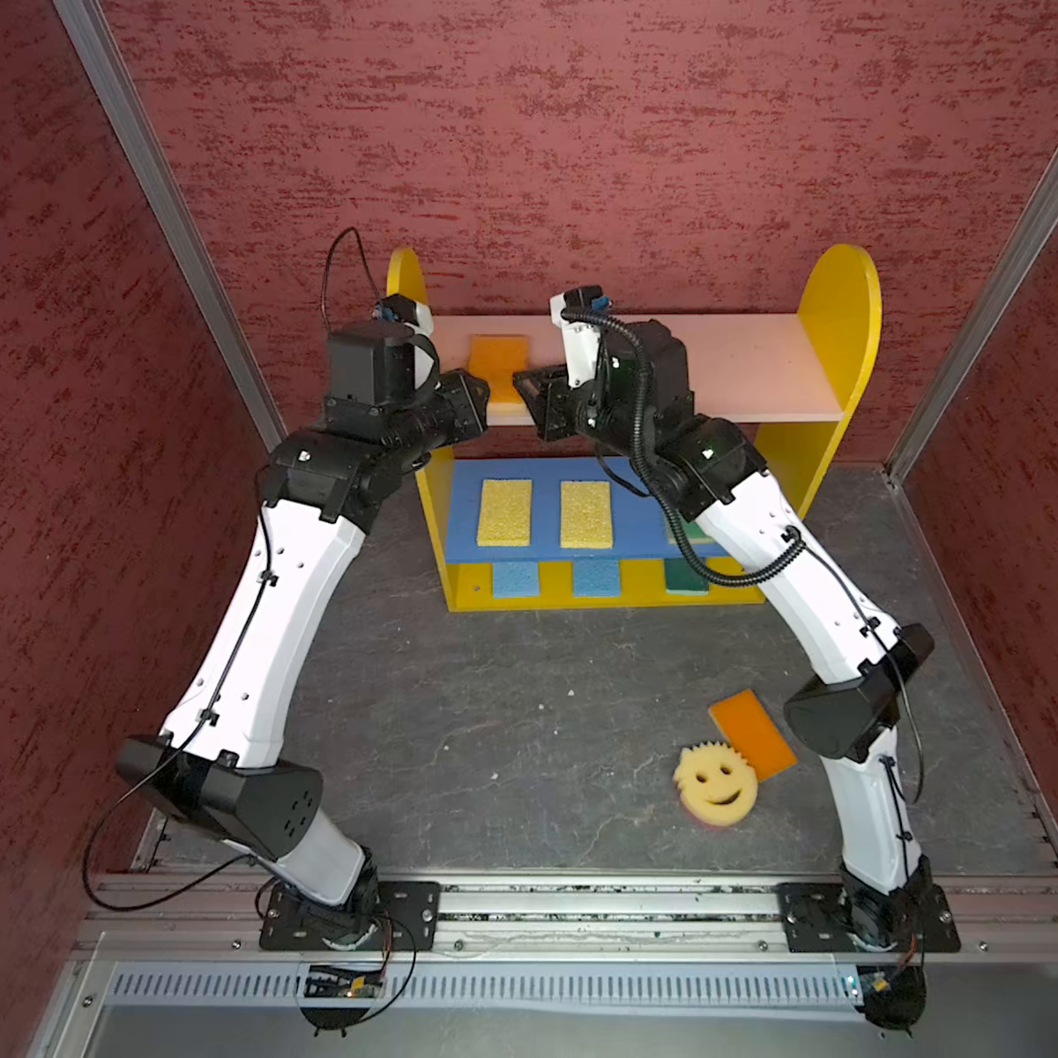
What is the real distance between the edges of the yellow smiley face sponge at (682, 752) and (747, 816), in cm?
10.8
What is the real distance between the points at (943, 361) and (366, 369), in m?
1.00
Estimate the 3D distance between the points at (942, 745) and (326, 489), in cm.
89.2
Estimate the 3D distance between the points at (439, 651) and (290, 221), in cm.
66.3
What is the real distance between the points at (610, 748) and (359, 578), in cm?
49.8
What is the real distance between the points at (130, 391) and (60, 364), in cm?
12.1
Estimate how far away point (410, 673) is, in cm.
96.1
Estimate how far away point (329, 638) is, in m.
0.99
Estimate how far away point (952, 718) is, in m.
0.92
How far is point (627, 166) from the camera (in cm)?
84.3
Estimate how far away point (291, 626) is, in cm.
44.5
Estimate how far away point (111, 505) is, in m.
0.79
